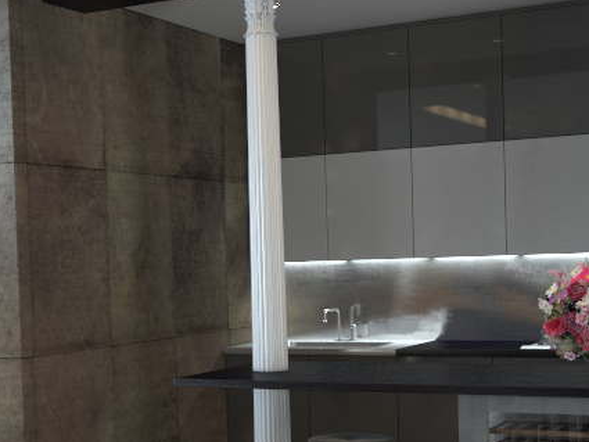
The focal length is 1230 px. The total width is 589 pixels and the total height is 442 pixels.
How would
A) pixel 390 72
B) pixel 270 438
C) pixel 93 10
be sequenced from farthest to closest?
pixel 390 72, pixel 93 10, pixel 270 438

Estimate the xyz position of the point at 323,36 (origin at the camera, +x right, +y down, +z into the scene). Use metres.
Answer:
(0.18, -1.23, 8.45)

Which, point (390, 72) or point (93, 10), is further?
point (390, 72)

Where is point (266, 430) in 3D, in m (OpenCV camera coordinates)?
(-0.14, 1.04, 6.06)

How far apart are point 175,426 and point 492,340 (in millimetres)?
2224

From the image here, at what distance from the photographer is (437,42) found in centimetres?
813

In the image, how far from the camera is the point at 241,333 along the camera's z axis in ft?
27.9

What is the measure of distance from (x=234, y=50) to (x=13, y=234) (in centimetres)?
287

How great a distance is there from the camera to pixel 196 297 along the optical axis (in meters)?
7.92

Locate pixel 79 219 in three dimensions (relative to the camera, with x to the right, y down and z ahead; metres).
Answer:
(-1.18, -0.01, 6.72)

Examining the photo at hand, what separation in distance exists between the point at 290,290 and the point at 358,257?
0.80 metres

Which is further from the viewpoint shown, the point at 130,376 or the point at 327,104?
the point at 327,104

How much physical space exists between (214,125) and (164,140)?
691mm

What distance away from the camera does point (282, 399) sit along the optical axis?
6.08 meters

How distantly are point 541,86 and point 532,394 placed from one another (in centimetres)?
317

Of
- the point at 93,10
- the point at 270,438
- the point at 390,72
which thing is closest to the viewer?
the point at 270,438

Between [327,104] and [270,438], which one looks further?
[327,104]

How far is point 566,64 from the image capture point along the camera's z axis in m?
7.80

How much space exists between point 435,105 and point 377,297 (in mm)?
1409

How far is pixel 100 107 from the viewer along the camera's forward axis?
22.9ft

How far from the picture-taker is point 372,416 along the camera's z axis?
7814 mm

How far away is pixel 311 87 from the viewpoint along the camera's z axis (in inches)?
334

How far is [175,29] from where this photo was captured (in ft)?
25.6
